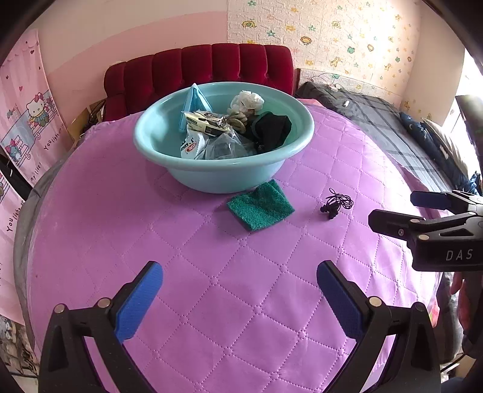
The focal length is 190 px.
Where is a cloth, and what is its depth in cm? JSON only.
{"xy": [261, 206], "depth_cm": 25.5}
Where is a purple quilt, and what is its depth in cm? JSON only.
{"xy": [211, 302], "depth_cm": 19.1}
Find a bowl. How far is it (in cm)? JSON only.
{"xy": [223, 178], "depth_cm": 21.9}
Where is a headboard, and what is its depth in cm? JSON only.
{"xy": [211, 66], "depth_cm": 87.6}
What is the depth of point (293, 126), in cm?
27.3
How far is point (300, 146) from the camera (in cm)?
19.4
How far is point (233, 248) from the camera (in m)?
0.229
